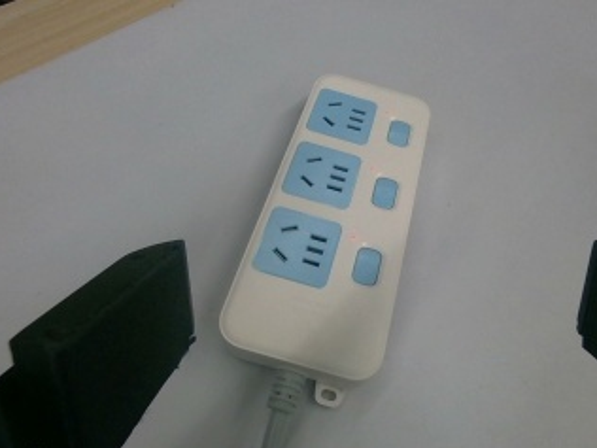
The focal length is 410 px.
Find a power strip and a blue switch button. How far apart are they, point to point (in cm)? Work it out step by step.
Power strip: at (307, 310), depth ≈ 17.7 cm
Blue switch button: at (369, 258), depth ≈ 19.3 cm
Gap in the image plane ≈ 3.5 cm
Depth gap = 19.3 - 17.7 = 1.6 cm
Total distance = √(gap in the image plane² + depth gap²) = √(3.5² + 1.6²) = 3.8 cm
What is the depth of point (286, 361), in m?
0.168
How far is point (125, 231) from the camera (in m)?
0.210
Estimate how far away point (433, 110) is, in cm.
28.4
